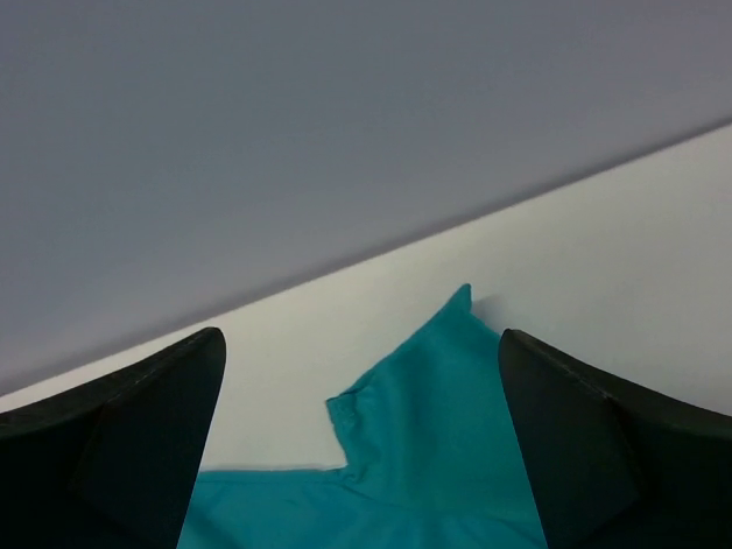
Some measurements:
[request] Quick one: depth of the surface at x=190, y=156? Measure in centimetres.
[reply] 23.5 cm.
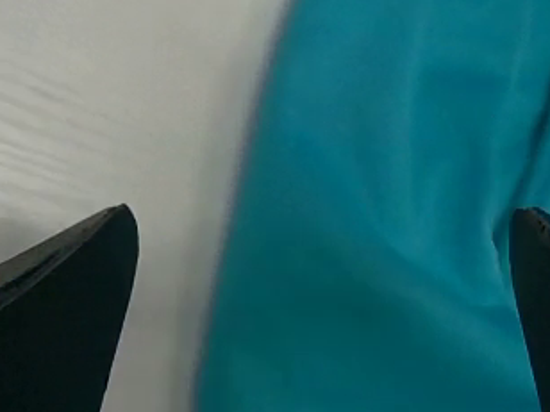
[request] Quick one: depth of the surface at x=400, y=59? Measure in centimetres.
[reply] 25.8 cm.
